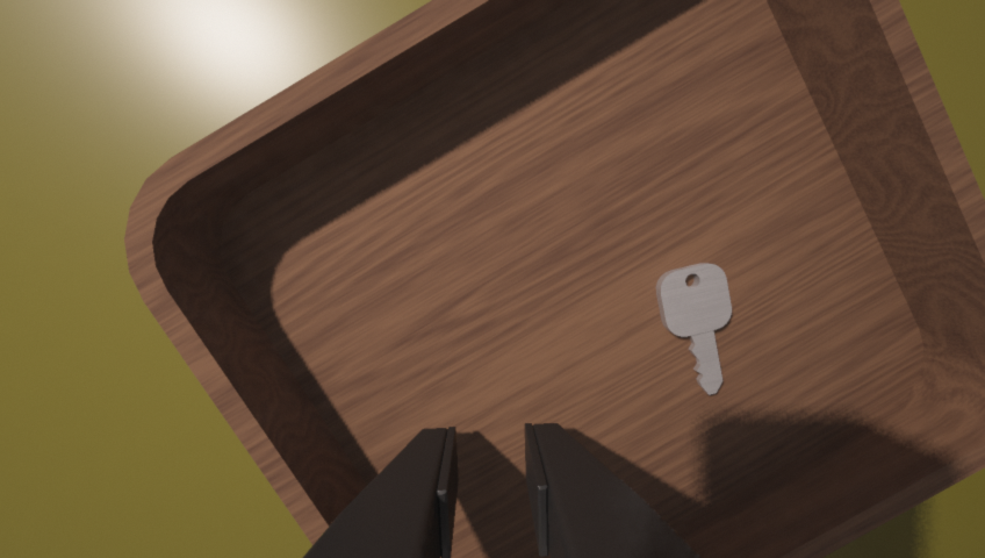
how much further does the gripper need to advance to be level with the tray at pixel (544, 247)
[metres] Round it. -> About 0.01 m.
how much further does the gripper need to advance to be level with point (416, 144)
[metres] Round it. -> About 0.01 m.
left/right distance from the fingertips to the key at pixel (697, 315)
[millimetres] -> 57 mm to the right.
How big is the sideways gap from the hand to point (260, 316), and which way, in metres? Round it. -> 0.06 m to the left.
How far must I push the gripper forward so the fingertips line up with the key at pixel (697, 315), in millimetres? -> About 7 mm.
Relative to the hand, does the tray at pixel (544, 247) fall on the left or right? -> Right.
